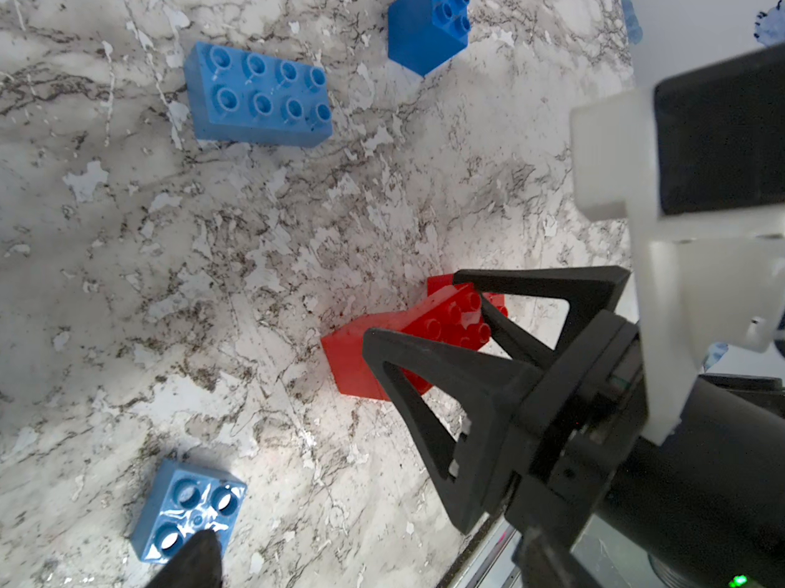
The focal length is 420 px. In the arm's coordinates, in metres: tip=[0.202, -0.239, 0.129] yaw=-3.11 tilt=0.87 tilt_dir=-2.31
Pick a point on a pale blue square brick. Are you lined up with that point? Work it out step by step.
Pale blue square brick: pixel (181, 502)
Going straight down, the gripper lands at: (194, 453)
Gap right in the picture ≈ -0.010 m
Gap up in the picture ≈ -0.014 m
Picture right, in the arm's axes = (cos(yaw), sin(yaw)) = (cos(-3.11), sin(-3.11)) = (-1.000, -0.032)
Picture up, in the arm's axes = (-sin(yaw), cos(yaw)) = (0.032, -1.000)
Move = gap right × picture right + gap up × picture up = -0.010 × (-1.000, -0.032) + (-0.014) × (0.032, -1.000) = (0.010, 0.014) m
Target = tip + move = (0.202, -0.239) + (0.010, 0.014) = (0.212, -0.225) m
Length of the move = √(0.010² + 0.014²) = 0.017 m
Lined up (within 0.02 m)? 0.017 < 0.02, so yes
